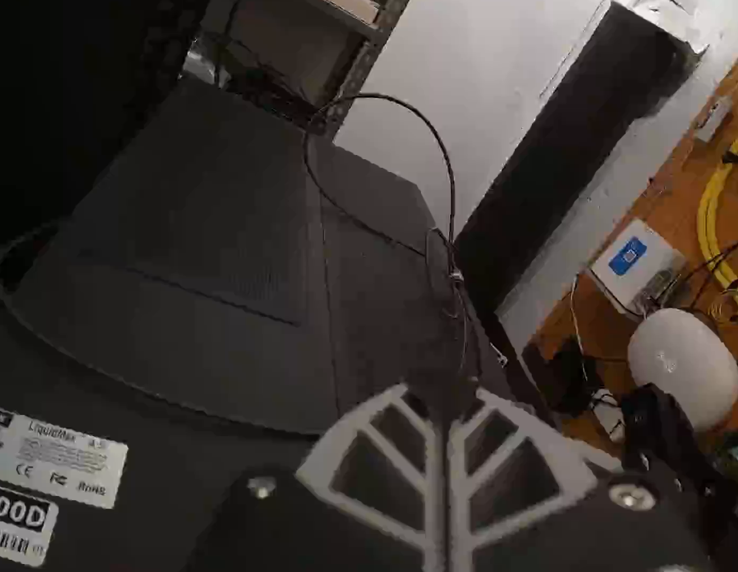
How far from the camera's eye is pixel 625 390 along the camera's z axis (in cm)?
127.4

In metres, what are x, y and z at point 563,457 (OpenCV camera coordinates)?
(0.031, 0.028, 0.080)

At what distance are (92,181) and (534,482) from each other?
45.9 centimetres

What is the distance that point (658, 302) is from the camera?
1.233 metres

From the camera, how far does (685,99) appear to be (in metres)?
1.385

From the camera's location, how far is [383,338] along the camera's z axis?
14.75 inches

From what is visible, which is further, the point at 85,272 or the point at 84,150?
the point at 84,150

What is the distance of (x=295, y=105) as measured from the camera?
1.494 meters

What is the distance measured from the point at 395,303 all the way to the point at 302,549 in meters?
0.357

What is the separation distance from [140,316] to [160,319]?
0.010 metres

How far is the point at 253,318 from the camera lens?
32.2 centimetres

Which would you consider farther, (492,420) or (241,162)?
(241,162)

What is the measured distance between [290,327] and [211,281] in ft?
0.186

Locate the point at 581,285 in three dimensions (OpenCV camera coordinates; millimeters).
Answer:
(656, 4, 1543)

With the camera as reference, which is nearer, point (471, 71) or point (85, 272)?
point (85, 272)

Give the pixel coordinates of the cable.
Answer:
(453, 193)

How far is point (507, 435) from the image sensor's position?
95 millimetres

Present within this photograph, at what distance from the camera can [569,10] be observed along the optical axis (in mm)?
1555
